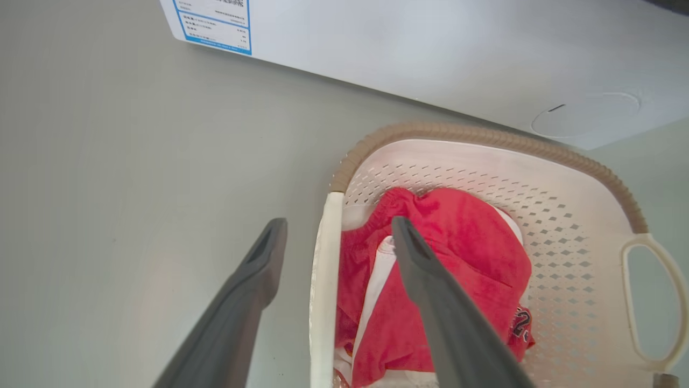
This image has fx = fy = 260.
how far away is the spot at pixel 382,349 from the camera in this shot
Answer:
8.6 in
